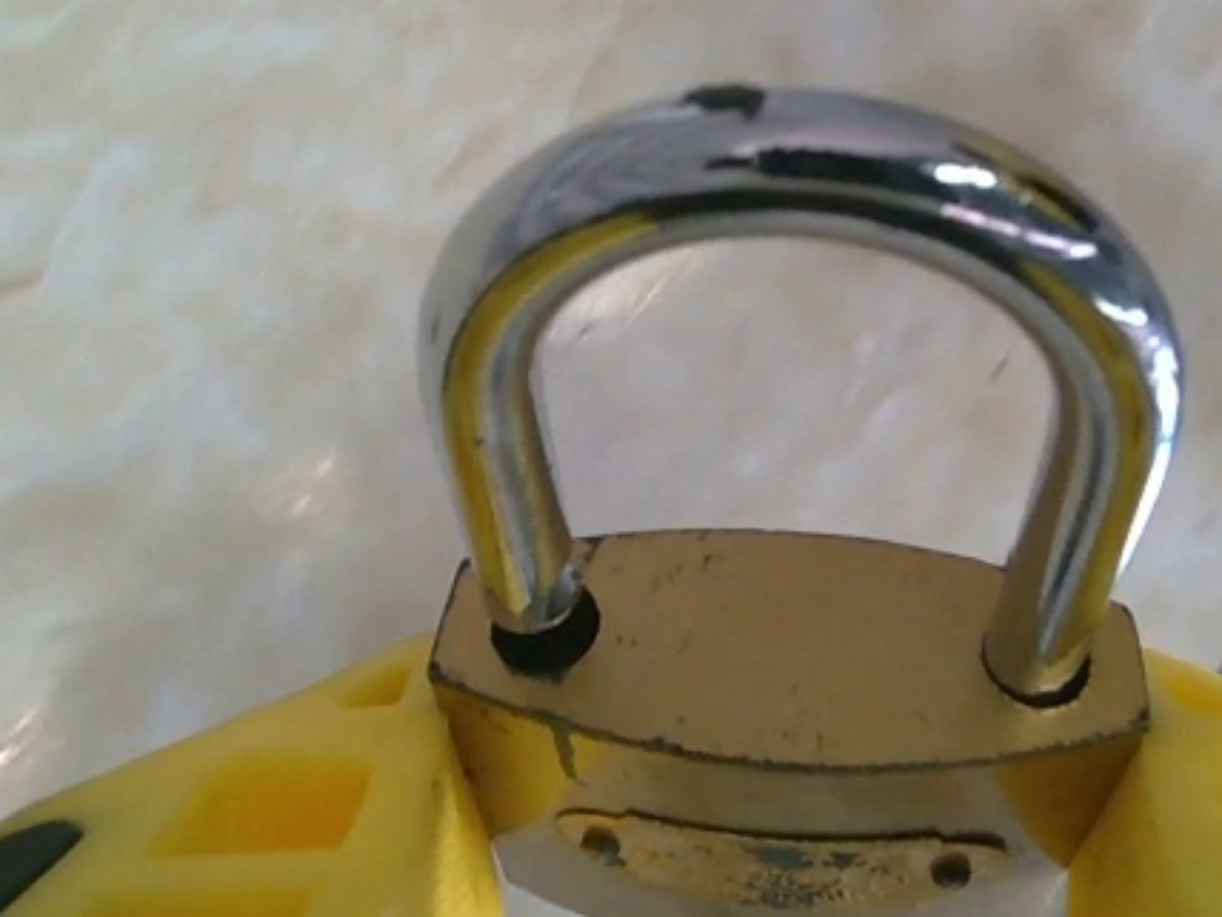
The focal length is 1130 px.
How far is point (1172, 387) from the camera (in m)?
0.066
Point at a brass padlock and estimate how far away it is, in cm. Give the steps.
Location: (832, 744)
Endpoints: (457, 499), (1130, 547)
Size in the image = sqrt((1130 - 457)**2 + (547 - 499)**2) = 675 px
Actual size ~ 4.4 cm
Depth = focal length * actual size / size in the image = 1130 * 4.4 / 675 = 7.4 cm
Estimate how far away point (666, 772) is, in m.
0.073
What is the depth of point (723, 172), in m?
0.061
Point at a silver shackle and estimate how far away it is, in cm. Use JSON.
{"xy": [718, 164], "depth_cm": 6.1}
